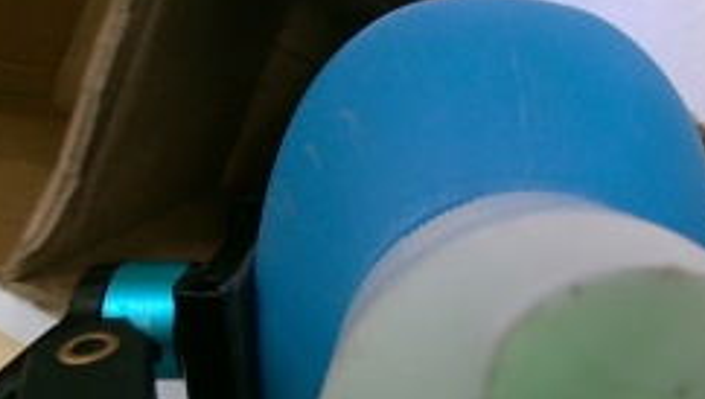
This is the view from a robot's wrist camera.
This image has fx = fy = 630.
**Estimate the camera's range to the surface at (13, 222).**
Approx. 6.8 inches.

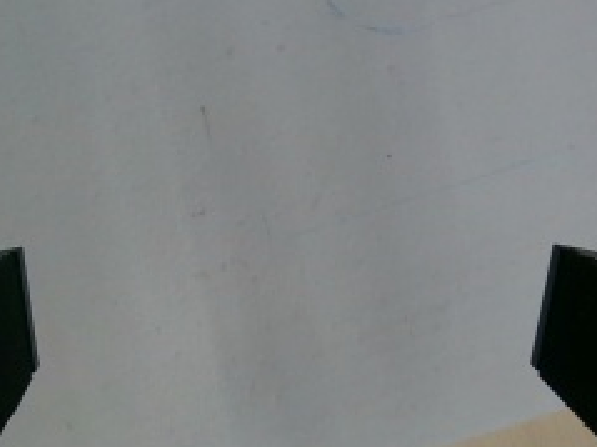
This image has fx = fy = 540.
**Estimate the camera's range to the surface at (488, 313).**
Approx. 10.7 inches.

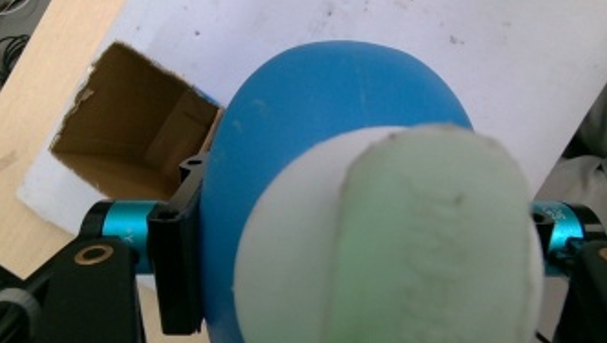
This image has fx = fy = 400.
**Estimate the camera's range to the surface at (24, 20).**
Approx. 44.8 inches.

